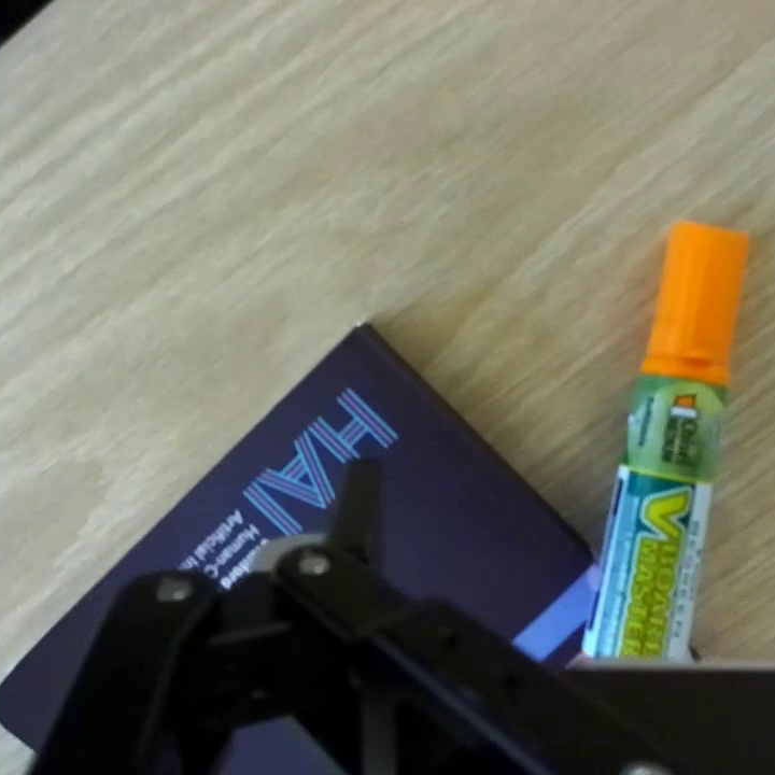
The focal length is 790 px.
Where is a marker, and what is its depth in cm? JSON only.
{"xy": [663, 488], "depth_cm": 16.8}
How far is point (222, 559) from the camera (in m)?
0.191
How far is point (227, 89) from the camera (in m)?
0.180
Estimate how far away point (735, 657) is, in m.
0.203
